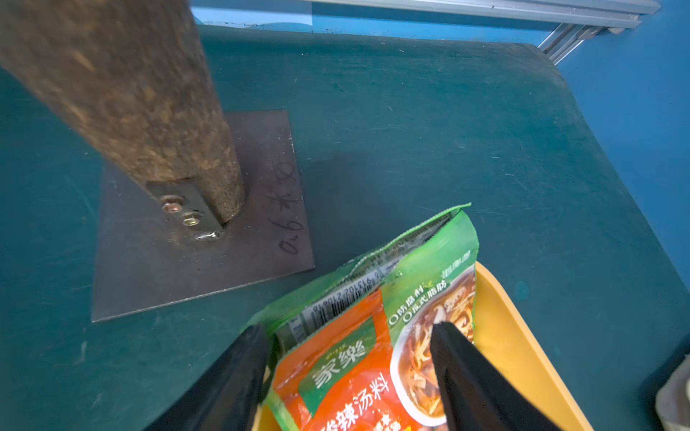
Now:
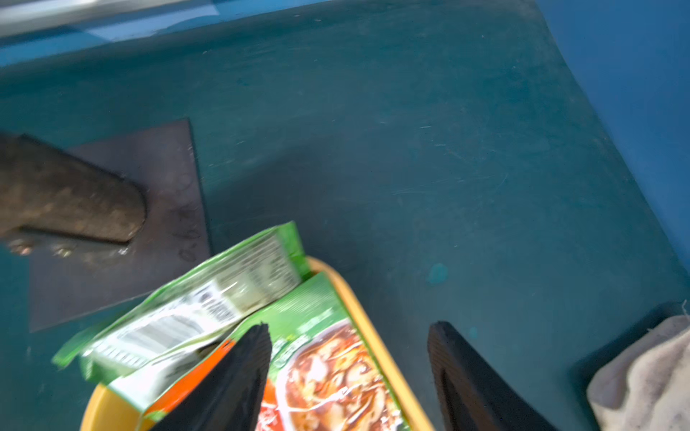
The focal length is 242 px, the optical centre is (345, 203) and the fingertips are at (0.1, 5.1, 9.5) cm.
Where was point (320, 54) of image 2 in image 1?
[405, 78]
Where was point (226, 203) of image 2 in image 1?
[324, 199]
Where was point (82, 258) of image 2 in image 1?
[167, 238]
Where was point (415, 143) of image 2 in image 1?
[489, 170]
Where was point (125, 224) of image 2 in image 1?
[236, 203]
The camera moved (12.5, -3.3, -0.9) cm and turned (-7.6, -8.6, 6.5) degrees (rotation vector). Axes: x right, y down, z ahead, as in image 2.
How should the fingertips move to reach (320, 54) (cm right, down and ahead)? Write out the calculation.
Same point in image 1: (405, 78)
Lens distortion: small
Corrected for the turn = (405, 78) rotated by (7.6, 8.6, -6.5) degrees = (434, 17)
Shift in x = 434 − 320 = 114 px
Pixels from centre = 434 − 345 = 89 px
Depth = (focal length × move right − pixels from centre × move ahead) / shift = (242 × 12.5 − 89 × (-0.9)) / 114 = (3025 − (-80.1)) / 114 = 3105.1 / 114 = 27.2 cm
Right of the camera ≈ -2.8 cm
Down from the camera ≈ -15.6 cm
From the fingertips = (right, down, depth) − fingertips = (-2.8, -15.6, 27.2) − (0.1, 5.1, 9.5) = (-2.9, -20.7, 17.7) cm
Would closing now pinch that exact spot? no
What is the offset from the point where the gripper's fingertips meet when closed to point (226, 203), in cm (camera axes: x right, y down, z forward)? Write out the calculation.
Same point in image 1: (324, 199)
Lens distortion: small
Corrected for the turn = (324, 199) rotated by (7.6, 8.6, -6.5) degrees = (358, 167)
Shift in x = 358 − 226 = 132 px
Pixels from centre = 358 − 345 = 13 px
Depth = (focal length × move right − pixels from centre × move ahead) / shift = (242 × 12.5 − 13 × (-0.9)) / 132 = (3025 − (-11.7)) / 132 = 3036.7 / 132 = 23.0 cm
Right of the camera = (x − centre x) × depth / focal length = (226 − 345) × 23.0 / 242 = -11.3 cm
Down from the camera = (y − centre y) × depth / focal length = (203 − 203) × 23.0 / 242 = 0.0 cm
From the fingertips = (right, down, depth) − fingertips = (-11.3, 0.0, 23.0) − (0.1, 5.1, 9.5) = (-11.4, -5.1, 13.5) cm
Would closing now pinch that exact spot? no
